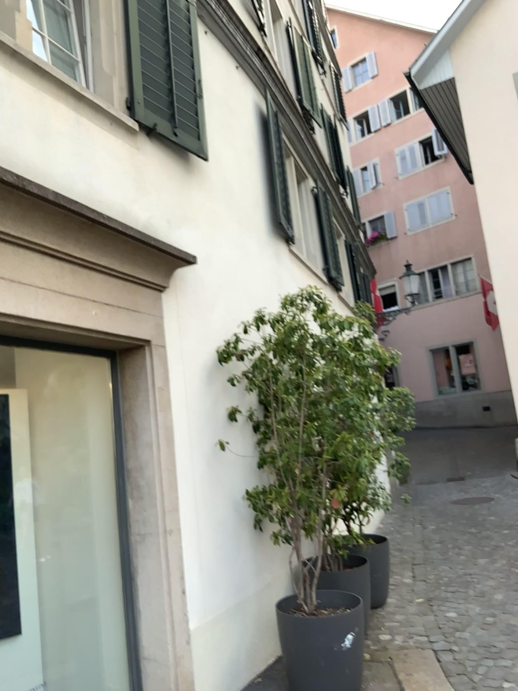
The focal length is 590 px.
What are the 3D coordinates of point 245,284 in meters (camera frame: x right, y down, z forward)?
(-0.11, -0.52, 4.99)

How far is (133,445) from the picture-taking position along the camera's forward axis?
3.42 m

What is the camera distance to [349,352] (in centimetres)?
393

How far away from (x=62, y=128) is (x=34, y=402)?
5.61 ft

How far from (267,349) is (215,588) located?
5.25 feet

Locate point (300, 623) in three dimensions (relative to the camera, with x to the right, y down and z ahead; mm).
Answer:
(240, 1614, 3416)

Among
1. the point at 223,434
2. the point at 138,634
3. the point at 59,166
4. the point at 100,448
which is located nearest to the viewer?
the point at 59,166

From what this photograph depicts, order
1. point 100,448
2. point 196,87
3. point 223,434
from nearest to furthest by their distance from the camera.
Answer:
point 100,448, point 223,434, point 196,87

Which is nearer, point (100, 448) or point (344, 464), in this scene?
point (100, 448)

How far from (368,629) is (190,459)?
2.00 metres

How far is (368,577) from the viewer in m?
4.43

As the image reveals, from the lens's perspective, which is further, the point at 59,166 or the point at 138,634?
the point at 138,634

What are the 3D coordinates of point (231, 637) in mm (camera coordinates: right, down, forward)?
(-172, 1856, 3746)

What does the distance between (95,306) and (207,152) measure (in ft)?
6.60

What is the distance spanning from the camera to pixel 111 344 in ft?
10.9

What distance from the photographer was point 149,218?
11.9 ft

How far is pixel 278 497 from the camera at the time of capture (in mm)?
3909

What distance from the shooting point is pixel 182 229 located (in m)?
4.06

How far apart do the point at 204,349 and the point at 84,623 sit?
6.06 feet

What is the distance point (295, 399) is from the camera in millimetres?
3933

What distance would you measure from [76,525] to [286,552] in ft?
5.70

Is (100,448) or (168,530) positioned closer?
(168,530)

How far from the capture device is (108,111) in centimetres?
355
